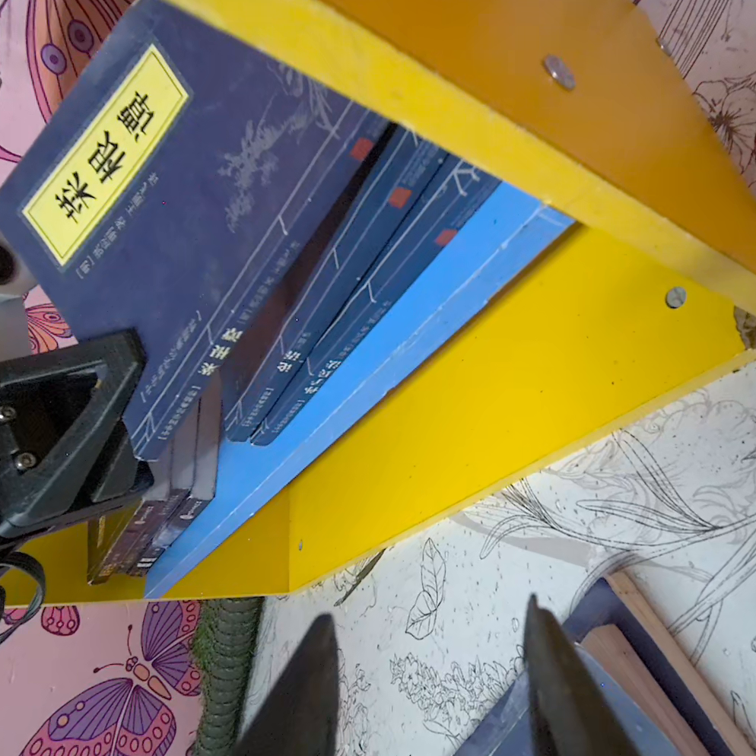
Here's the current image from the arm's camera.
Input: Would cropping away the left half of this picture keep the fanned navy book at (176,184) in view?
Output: no
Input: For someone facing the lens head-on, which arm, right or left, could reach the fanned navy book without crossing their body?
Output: right
